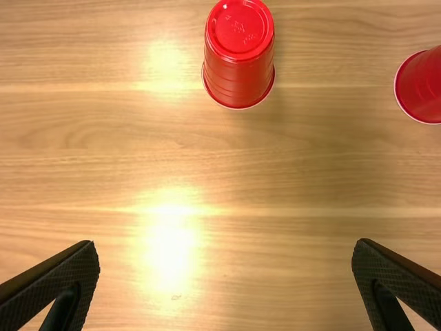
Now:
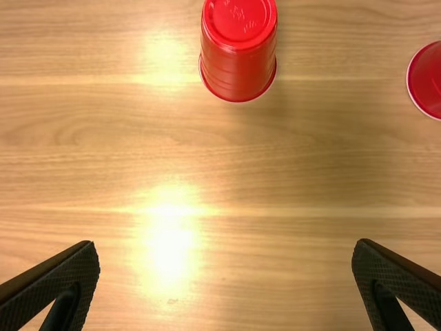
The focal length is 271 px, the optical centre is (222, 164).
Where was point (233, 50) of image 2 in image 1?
[234, 61]
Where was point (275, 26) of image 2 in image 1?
[272, 38]
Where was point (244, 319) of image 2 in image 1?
[244, 315]
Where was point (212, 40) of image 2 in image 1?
[215, 51]
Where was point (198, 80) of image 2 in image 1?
[201, 87]
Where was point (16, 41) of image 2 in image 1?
[30, 51]
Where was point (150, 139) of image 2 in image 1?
[155, 143]
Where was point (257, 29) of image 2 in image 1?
[256, 41]
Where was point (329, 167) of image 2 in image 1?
[324, 169]
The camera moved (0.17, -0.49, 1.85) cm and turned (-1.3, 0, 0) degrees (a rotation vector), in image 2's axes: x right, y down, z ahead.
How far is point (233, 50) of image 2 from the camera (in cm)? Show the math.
Same point in image 1: (234, 61)
Lens distortion: small
Without the rotation = (234, 61) rotated by (1.3, 0, 0) degrees = (234, 54)
Parallax in y = 54 - 50 = 4 px, too small to triangulate
Depth by eye ≈ 22.6 cm
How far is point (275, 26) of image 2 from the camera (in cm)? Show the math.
Same point in image 1: (272, 38)
Lens distortion: small
Without the rotation = (272, 38) rotated by (1.3, 0, 0) degrees = (273, 30)
Parallax in y = 30 - 26 = 4 px, too small to triangulate
Depth by eye ≈ 22.4 cm
